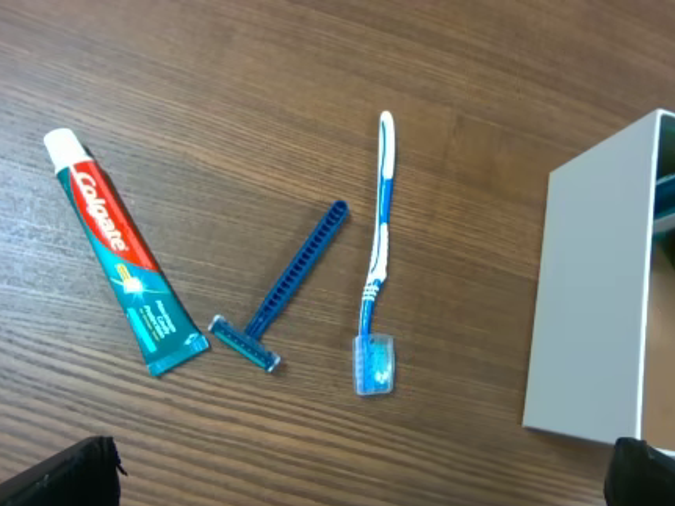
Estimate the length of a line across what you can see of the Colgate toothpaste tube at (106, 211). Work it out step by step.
True span: about 14.5 cm
Opposite edges: (64, 128), (181, 361)
Apparent span = sqrt((181 - 64)^2 + (361 - 128)^2) = 261 px
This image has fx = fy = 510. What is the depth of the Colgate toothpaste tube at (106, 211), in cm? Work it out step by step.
Depth = focal length * true span / apparent span = 510 * 14.5 / 261 = 28.3 cm
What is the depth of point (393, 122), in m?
0.350
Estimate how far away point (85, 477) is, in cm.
8.4
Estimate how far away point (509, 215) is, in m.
0.362
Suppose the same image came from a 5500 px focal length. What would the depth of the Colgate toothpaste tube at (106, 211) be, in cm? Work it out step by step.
Depth = focal length * true span / apparent span = 5500 * 14.5 / 261 = 305.6 cm
